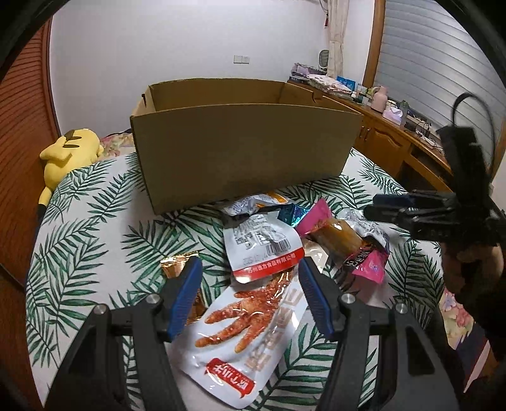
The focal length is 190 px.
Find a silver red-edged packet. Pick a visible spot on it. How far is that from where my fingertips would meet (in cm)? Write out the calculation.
Where the fingertips would meet: pixel (250, 260), depth ≈ 13.1 cm
Silver red-edged packet: pixel (262, 247), depth ≈ 16.1 cm
Ahead = object depth - fingertip depth = 16.1 - 13.1 = 3.0 cm
Right of the fingertips ≈ 1.0 cm
Down from the fingertips ≈ -0.4 cm
Total distance = √(ahead² + right² + down²) = √(3.0² + 1.0² + (-0.4)²) = 3.2 cm
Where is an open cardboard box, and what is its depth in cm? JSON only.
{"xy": [243, 152], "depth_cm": 20.6}
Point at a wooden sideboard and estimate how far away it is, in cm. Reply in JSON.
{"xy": [398, 136], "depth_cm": 99.9}
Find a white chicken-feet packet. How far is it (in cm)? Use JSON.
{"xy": [240, 335], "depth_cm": 12.0}
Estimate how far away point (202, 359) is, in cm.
10.5
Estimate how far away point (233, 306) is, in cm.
13.7
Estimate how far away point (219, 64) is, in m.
1.517
